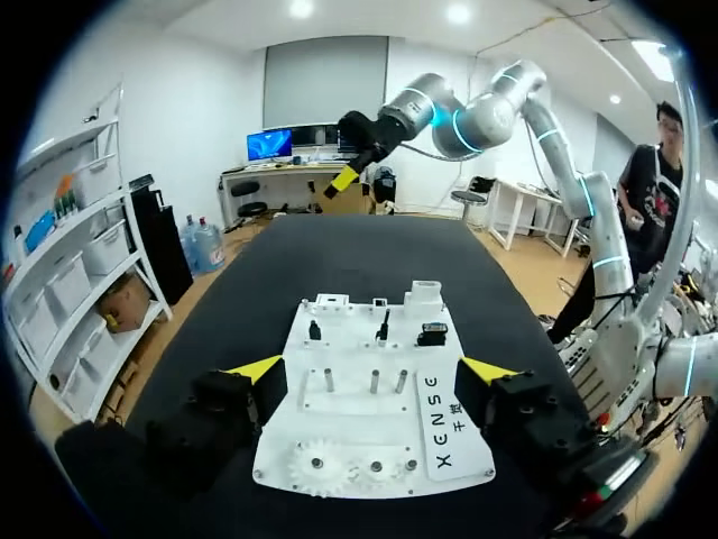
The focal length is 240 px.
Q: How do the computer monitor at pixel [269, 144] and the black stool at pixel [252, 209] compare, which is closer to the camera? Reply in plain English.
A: The computer monitor at pixel [269, 144] and the black stool at pixel [252, 209] differ in depth, and the closer of them is the black stool.
